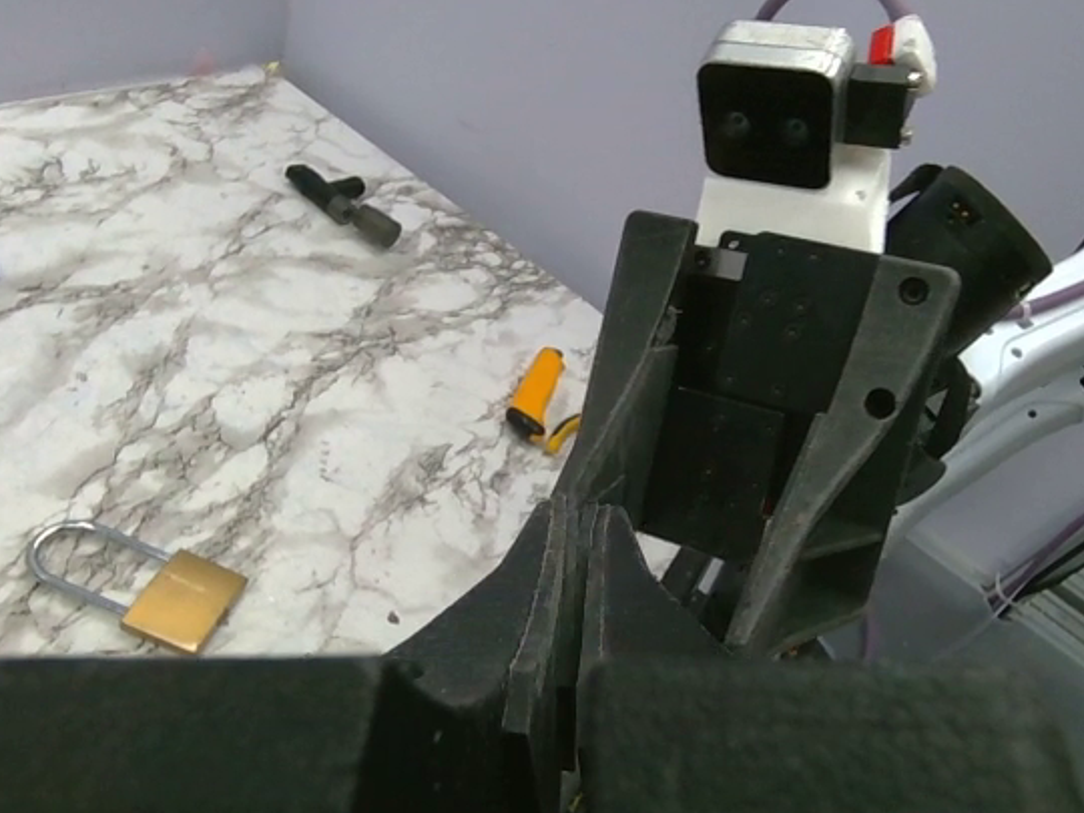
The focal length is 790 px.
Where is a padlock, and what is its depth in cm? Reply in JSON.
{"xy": [193, 593], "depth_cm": 46.5}
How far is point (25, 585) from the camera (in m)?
0.442
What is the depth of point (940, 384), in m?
0.335
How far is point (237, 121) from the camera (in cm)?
82.2
